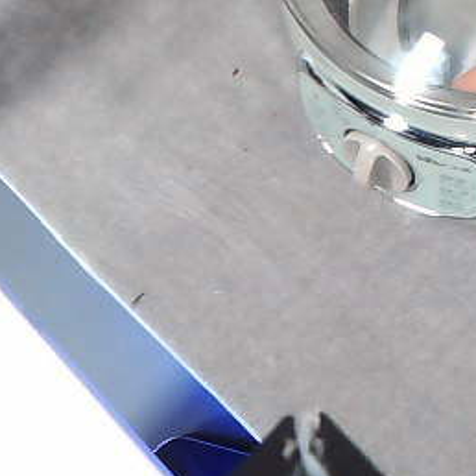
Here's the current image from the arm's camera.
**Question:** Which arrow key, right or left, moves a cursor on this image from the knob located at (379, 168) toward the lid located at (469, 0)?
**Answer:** right

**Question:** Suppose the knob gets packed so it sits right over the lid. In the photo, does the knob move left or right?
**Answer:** right

